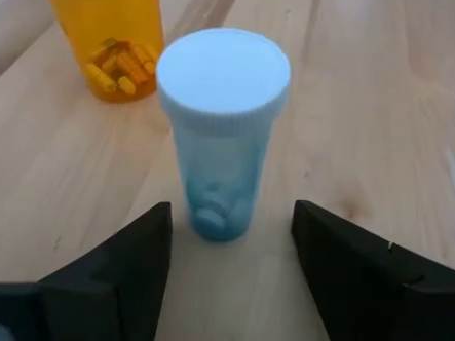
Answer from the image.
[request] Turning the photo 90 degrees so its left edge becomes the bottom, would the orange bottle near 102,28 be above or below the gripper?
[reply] Below.
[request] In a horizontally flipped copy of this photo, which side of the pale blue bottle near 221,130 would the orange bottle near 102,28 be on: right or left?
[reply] Right.
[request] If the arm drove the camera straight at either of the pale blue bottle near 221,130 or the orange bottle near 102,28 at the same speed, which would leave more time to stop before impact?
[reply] The orange bottle.
